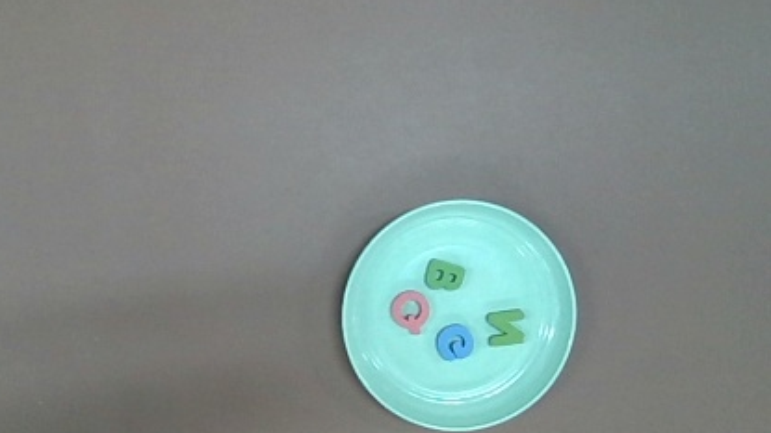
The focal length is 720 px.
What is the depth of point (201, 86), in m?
0.617
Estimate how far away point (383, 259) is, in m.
0.618
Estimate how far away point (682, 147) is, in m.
0.611
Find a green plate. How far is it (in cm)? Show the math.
Pixel: (459, 305)
Edges: (342, 315), (574, 315)
Apparent span = 574 − 342 = 232 px
Physical span ≈ 19.8 cm
Depth = focal length × physical span / apparent span = 720 × 19.8 / 232 = 61.4 cm
